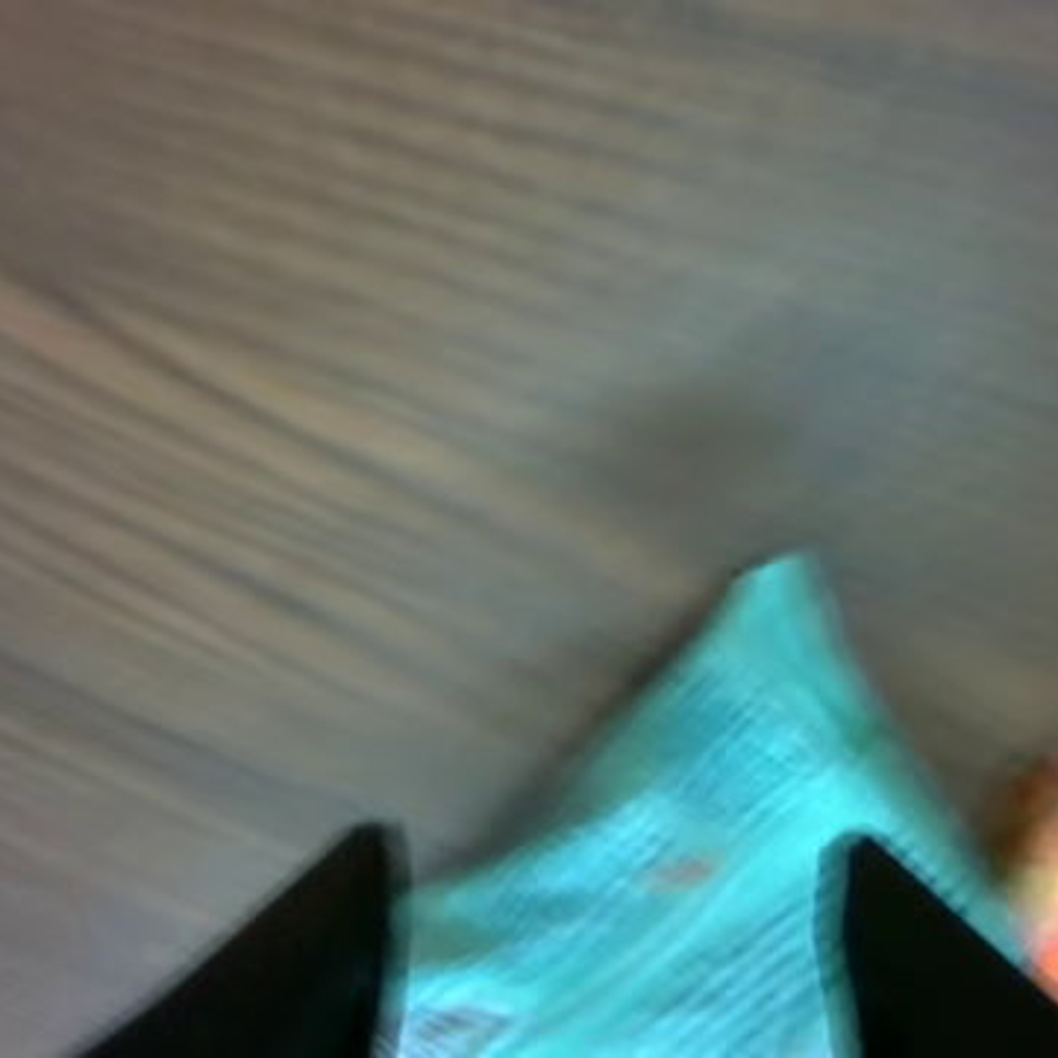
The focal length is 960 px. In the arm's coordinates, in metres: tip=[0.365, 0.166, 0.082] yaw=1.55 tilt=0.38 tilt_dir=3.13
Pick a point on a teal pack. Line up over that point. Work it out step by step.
Teal pack: at (627, 941)
Spot straight below the gripper: (628, 684)
Offset right in the picture ≈ 0.000 m
Offset up in the picture ≈ -0.047 m
Picture right, in the arm's axes = (cos(yaw), sin(yaw)) = (cos(1.55), sin(1.55)) = (0.021, 1.000)
Picture up, in the arm's axes = (-sin(yaw), cos(yaw)) = (-1.000, 0.021)
Move = offset right × picture right + offset up × picture up = 0.000 × (0.021, 1.000) + (-0.047) × (-1.000, 0.021) = (0.047, -0.001) m
New position = tip + move = (0.365, 0.166) + (0.047, -0.001) = (0.412, 0.165) m
Distance to move = √(0.047² + (-0.001)²) = 0.047 m
Lined up before moving (within 0.02 m)? 0.047 ≥ 0.02, so no
